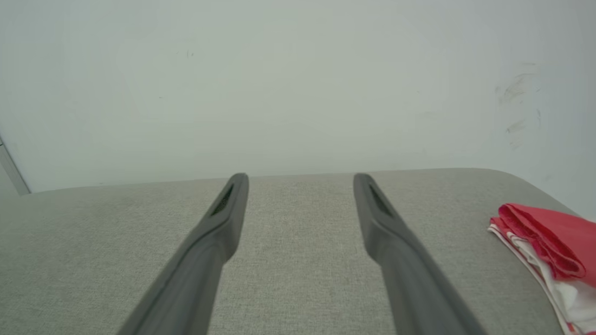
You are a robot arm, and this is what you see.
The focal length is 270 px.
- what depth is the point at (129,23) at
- 60.4 centimetres
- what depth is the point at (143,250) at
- 33.4 centimetres
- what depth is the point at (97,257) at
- 33.1 centimetres
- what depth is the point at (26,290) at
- 28.8 centimetres
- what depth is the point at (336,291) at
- 25.7 centimetres
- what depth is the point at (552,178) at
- 65.9 centimetres
